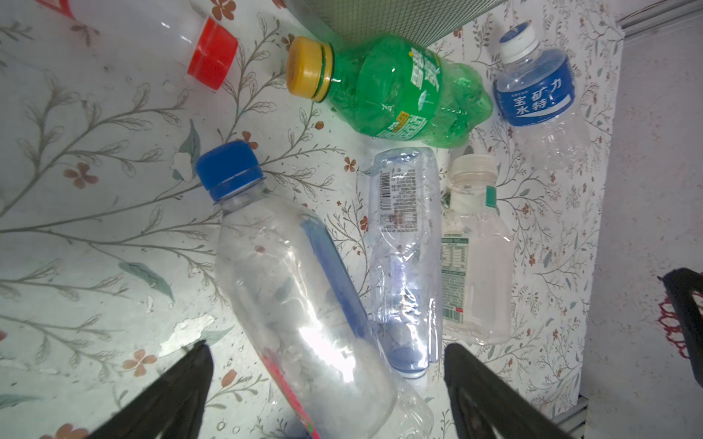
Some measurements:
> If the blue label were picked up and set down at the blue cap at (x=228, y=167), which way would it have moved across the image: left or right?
left
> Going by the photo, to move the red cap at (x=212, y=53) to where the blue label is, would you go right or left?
right
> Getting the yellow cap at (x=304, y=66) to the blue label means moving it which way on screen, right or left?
right
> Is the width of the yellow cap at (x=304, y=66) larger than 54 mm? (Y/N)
N.
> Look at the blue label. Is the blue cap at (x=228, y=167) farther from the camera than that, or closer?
closer
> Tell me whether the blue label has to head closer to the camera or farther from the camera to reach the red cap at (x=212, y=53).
closer
